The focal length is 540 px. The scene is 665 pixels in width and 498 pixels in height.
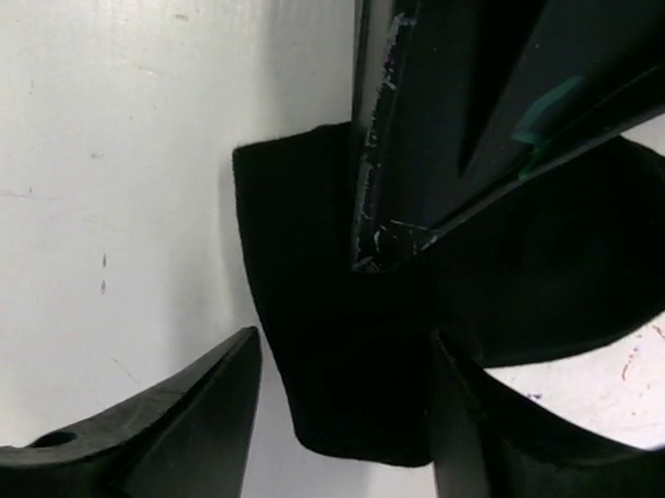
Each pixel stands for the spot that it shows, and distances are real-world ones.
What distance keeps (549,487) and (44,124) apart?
14.3cm

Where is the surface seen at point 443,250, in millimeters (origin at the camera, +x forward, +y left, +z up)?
(162, -34, 0)

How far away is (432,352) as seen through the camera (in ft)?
0.446

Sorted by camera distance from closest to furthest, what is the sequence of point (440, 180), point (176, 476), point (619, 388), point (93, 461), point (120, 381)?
point (93, 461) → point (176, 476) → point (440, 180) → point (120, 381) → point (619, 388)

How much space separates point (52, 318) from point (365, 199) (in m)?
0.100

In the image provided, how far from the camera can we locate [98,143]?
0.474 feet

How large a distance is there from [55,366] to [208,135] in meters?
0.083

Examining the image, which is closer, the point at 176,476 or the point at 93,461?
the point at 93,461

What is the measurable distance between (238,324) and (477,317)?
0.075m

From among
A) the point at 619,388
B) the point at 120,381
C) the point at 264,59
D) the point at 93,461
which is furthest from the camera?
the point at 619,388

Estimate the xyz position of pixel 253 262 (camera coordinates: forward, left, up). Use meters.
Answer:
(0.144, 0.021, -0.004)

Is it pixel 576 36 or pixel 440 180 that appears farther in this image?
pixel 440 180

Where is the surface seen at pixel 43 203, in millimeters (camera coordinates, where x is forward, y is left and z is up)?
(147, 77, 12)

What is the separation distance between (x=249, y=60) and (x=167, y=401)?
91mm

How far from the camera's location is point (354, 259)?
5.34 inches

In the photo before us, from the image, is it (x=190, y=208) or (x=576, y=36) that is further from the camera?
(x=190, y=208)

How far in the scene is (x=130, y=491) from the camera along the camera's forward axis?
6.8 centimetres

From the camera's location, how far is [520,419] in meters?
0.081

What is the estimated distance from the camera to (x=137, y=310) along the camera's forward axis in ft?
0.524

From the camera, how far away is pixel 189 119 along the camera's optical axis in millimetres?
146

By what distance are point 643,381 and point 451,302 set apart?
3.65 inches

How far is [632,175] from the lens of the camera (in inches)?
6.35

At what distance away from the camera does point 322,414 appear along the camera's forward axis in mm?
160
